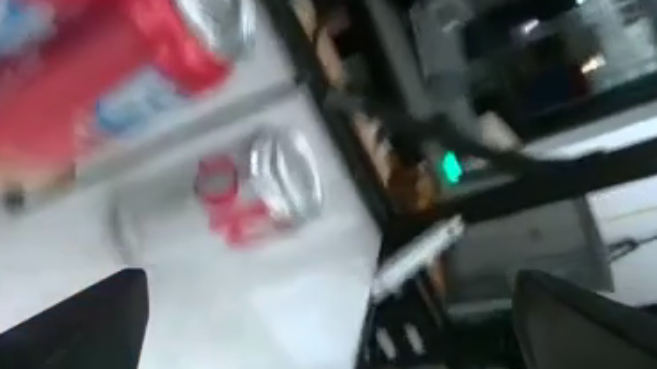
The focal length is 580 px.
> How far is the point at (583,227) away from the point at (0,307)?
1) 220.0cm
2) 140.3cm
2)
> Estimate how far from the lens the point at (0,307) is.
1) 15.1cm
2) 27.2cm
2)
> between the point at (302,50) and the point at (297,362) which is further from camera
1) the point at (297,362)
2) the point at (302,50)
2)
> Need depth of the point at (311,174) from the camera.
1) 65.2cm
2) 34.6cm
2)
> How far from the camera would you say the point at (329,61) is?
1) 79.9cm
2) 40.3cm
1)
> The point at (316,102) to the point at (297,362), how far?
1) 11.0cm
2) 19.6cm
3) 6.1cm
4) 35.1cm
4)
